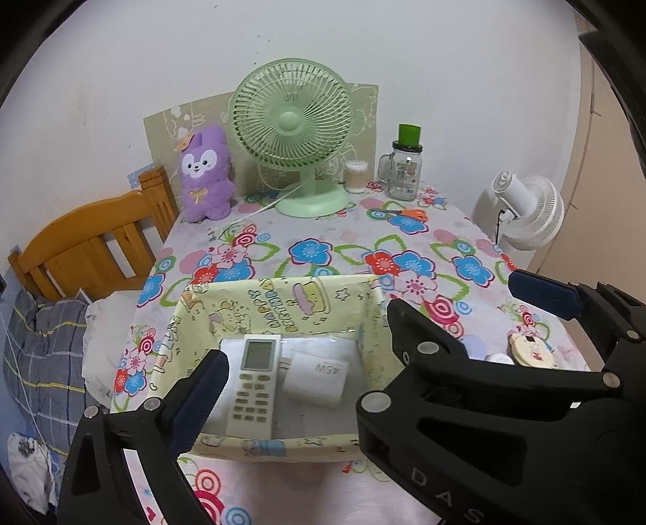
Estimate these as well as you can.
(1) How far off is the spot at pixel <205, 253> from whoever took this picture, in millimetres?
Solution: ~427 mm
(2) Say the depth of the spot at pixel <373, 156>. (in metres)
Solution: ~0.611 m
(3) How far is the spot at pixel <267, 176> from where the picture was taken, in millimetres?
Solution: ~592 mm
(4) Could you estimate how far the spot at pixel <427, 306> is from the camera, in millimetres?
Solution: ~324 mm
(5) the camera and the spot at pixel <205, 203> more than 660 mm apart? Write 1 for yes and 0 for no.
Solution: 0
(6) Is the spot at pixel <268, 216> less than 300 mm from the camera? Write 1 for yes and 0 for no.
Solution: 0
